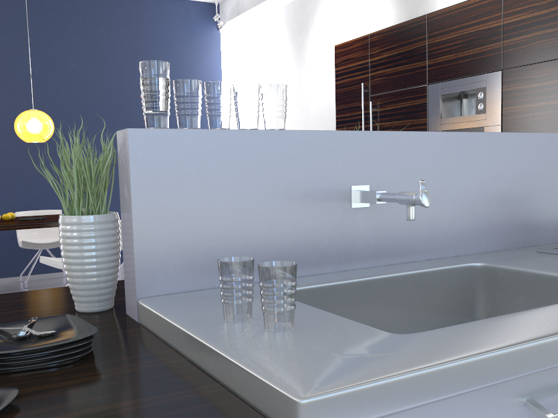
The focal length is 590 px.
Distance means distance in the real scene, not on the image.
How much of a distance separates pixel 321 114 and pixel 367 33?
3.67ft

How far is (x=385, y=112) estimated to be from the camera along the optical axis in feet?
18.7

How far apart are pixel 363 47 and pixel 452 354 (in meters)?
5.38

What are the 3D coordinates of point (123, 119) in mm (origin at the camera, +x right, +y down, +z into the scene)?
(-2004, -1147, 7684)

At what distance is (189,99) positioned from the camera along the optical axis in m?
1.43

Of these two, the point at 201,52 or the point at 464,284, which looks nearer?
the point at 464,284

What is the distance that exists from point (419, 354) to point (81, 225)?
35.3 inches

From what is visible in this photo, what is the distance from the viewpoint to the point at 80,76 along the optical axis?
7.41 metres

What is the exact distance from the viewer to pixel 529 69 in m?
4.27

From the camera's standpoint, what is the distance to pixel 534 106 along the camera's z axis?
4248 mm

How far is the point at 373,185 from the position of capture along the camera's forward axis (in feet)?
5.56

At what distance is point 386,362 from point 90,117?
7.21 m

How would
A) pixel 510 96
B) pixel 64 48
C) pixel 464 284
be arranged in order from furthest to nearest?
pixel 64 48, pixel 510 96, pixel 464 284

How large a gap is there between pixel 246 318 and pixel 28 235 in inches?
246

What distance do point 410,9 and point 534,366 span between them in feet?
16.3

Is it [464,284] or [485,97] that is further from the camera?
[485,97]

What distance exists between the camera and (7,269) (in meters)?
7.09

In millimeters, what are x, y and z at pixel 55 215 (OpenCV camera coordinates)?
(-2353, 68, 6268)

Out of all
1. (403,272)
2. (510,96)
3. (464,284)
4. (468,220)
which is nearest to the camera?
(403,272)

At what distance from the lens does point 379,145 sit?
1.70 metres

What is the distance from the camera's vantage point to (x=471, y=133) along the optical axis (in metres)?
1.88

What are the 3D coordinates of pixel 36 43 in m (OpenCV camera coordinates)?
(-2.89, -1.98, 7.15)

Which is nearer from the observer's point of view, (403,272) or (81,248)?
(81,248)
